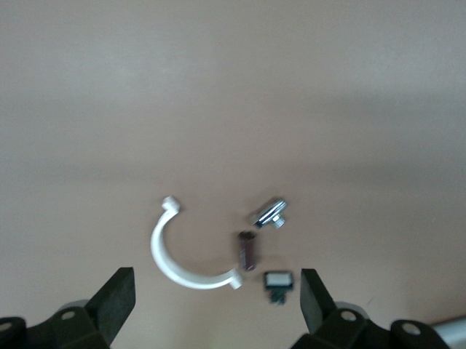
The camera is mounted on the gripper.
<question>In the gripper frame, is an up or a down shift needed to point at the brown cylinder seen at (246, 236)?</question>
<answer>down</answer>
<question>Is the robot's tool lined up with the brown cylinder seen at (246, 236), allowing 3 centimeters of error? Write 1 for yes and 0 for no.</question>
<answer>0</answer>
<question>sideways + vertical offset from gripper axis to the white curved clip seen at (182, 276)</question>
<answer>8.4 centimeters left; 14.3 centimeters down</answer>
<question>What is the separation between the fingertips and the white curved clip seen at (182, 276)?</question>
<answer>36.4 centimeters</answer>
